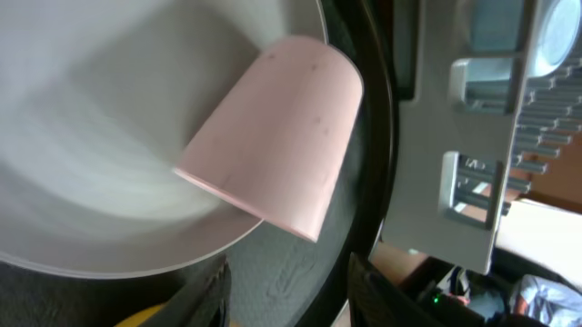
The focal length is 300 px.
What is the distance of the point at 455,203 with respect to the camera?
26.1 centimetres

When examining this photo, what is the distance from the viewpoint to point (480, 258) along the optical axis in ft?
0.82

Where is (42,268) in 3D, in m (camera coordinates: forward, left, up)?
(0.118, 0.101, -0.042)

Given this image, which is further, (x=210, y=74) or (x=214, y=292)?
(x=210, y=74)

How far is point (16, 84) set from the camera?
4.48 inches

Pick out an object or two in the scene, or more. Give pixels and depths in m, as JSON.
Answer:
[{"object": "plate", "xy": [91, 136], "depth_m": 0.134}]

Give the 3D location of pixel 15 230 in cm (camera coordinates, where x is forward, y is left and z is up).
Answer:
(11.5, 10.9, -2.6)

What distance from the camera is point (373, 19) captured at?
210 millimetres

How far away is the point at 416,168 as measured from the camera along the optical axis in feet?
0.86

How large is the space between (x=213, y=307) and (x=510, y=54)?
0.23m

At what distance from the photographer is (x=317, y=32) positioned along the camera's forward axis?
18.3 cm

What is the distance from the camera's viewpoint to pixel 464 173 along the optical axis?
0.24m

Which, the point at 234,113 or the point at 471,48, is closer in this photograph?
the point at 234,113

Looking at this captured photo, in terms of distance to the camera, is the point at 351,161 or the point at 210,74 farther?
the point at 351,161

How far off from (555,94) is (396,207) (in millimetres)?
275

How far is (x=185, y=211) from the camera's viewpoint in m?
0.17

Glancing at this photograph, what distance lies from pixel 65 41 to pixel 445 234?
29.7 centimetres

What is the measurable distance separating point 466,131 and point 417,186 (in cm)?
6.7
